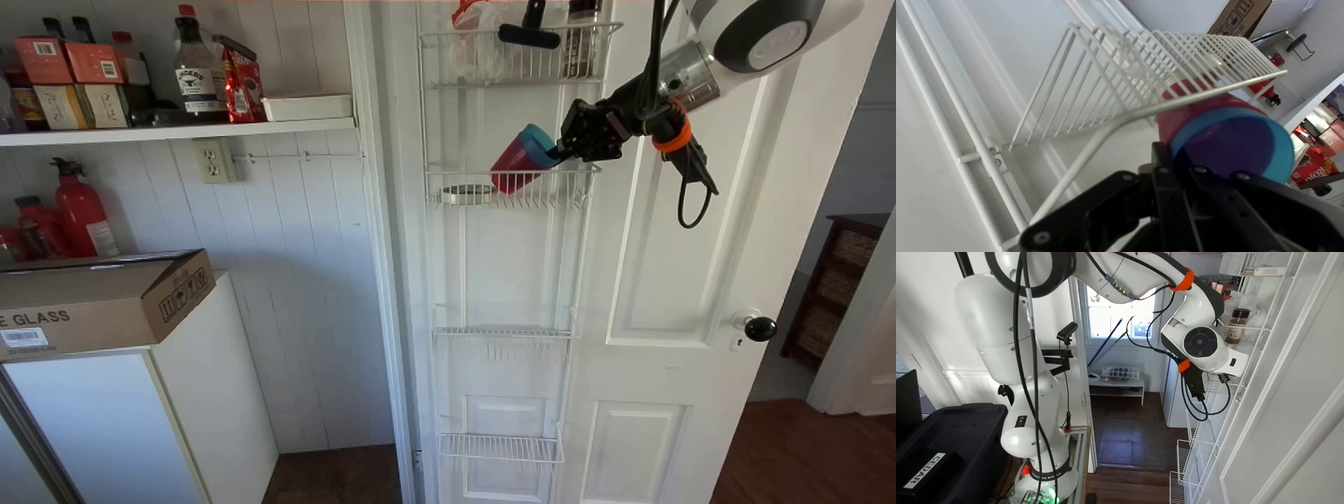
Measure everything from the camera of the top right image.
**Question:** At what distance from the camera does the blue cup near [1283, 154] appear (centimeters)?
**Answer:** 16.4 cm

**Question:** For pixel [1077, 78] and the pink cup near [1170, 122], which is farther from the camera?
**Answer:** pixel [1077, 78]

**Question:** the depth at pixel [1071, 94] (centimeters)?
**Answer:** 29.4 cm

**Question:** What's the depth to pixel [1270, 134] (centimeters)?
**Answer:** 16.5 cm

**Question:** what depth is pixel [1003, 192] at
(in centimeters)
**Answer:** 18.4 cm

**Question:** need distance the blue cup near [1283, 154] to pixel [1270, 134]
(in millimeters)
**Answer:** 15 mm

